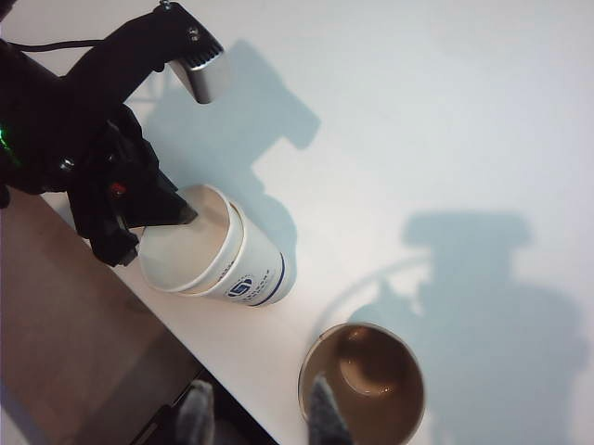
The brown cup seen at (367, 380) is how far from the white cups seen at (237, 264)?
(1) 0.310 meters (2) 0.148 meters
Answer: (2)
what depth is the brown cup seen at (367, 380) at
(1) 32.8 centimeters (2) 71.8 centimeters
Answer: (1)
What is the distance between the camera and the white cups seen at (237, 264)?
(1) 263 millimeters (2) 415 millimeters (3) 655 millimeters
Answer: (1)
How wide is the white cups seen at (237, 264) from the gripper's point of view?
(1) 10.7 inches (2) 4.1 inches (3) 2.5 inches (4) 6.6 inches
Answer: (3)
